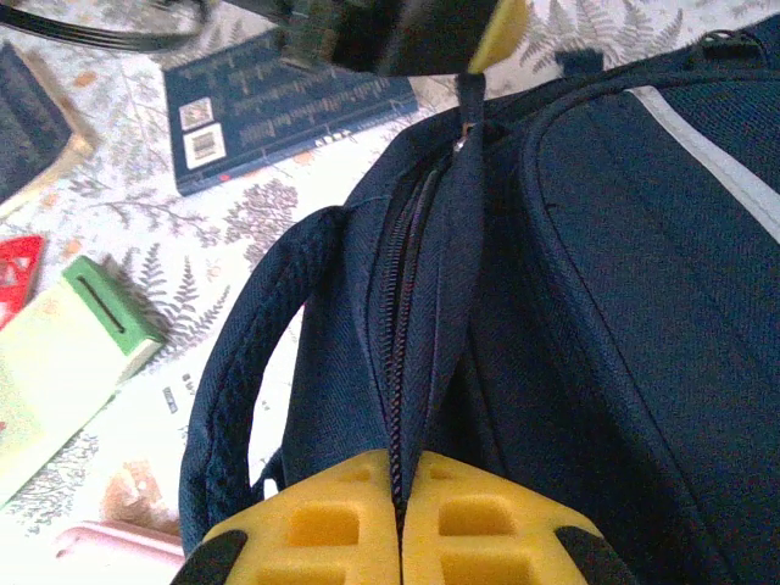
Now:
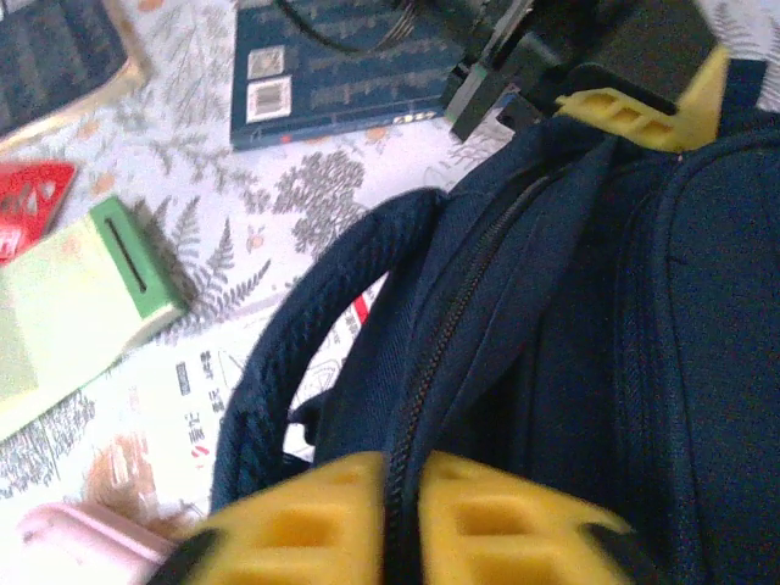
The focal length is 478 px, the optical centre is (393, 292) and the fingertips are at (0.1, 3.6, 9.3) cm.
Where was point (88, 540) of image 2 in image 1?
[114, 547]
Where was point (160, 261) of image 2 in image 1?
[133, 304]
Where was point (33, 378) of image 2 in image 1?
[37, 426]
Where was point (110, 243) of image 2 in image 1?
[86, 297]
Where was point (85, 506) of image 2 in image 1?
[106, 523]
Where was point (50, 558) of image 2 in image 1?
[82, 565]
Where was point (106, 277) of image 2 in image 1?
[87, 327]
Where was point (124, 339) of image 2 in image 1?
[115, 379]
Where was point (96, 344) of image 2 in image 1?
[88, 384]
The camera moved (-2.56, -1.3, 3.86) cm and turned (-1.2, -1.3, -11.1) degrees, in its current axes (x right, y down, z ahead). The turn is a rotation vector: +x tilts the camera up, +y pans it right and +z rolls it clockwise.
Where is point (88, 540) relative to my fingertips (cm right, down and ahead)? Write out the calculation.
In image 1: (114, 547)
Lens distortion: small
Corrected for the turn = (114, 547) rotated by (1.2, 1.3, 11.1) degrees = (89, 475)
Disparity in y = 475 - 540 = -65 px
Pixels from centre = 475 - 292 = 183 px
Depth = (focal length * move down - pixels from centre * move ahead) / disparity = (478 * (-1.3) - 183 * 3.86) / (-65) = (-621.4 - 706.38) / (-65) = -1327.78 / (-65) = 20.4 cm
Right of the camera: about -13.2 cm
Down from the camera: about 10.7 cm
From the fingertips = (right, down, depth) - fingertips = (-13.2, 10.7, 20.4) - (0.1, 3.6, 9.3) = (-13.3, 7.1, 11.1) cm
Between the fingers? no
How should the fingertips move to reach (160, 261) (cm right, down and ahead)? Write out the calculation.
In image 1: (133, 304)
Lens distortion: small
Corrected for the turn = (133, 304) rotated by (1.2, 1.3, 11.1) degrees = (150, 245)
Disparity in y = 245 - 261 = -16 px
Pixels from centre = 245 - 292 = -47 px
Depth = (focal length * move down - pixels from centre * move ahead) / disparity = (478 * (-1.3) - (-47) * 3.86) / (-16) = (-621.4 - (-181.42)) / (-16) = -439.98 / (-16) = 27.5 cm
Right of the camera: about -13.6 cm
Down from the camera: about -1.8 cm
From the fingertips = (right, down, depth) - fingertips = (-13.6, -1.8, 27.5) - (0.1, 3.6, 9.3) = (-13.7, -5.4, 18.2) cm
Between the fingers? no
